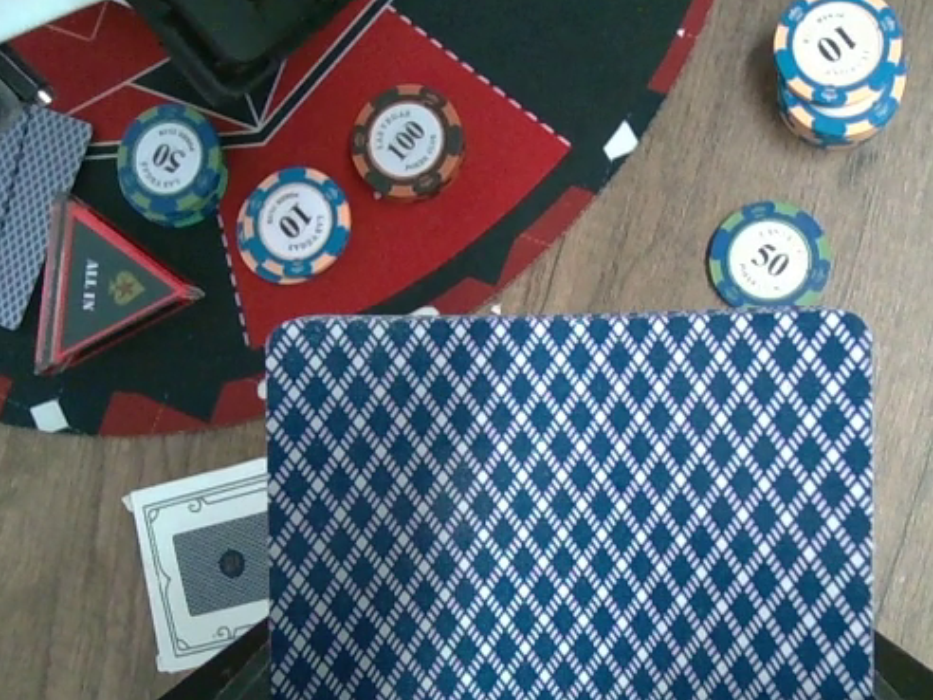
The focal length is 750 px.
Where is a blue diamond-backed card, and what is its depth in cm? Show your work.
Position in the image: (573, 545)
Opposite edges: (272, 566), (871, 566)
Span in pixels = 871 − 272 = 599 px
True span ≈ 5.7 cm
Distance from the camera = focal length × true span / span in pixels = 750 × 5.7 / 599 = 7.1 cm
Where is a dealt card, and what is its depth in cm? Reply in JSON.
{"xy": [201, 526], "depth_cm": 25.5}
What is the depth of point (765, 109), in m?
0.256
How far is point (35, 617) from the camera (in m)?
0.282
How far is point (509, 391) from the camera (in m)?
0.072
